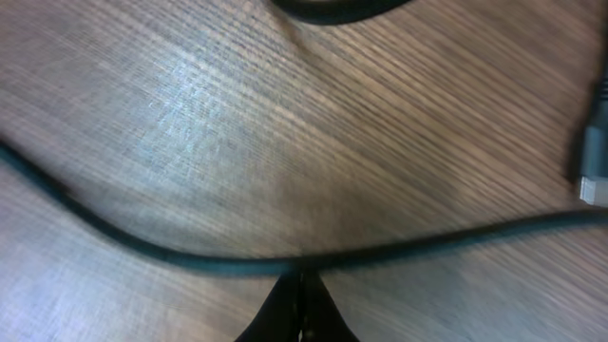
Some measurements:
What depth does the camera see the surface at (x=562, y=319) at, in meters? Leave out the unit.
0.136
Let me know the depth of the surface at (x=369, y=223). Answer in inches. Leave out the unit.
4.9
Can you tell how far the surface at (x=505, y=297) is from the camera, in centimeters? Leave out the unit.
13.3
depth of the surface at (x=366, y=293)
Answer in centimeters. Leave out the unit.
12.7
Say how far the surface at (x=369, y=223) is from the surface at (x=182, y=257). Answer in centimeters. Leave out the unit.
7.5
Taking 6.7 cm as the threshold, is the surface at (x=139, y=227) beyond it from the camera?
Yes.
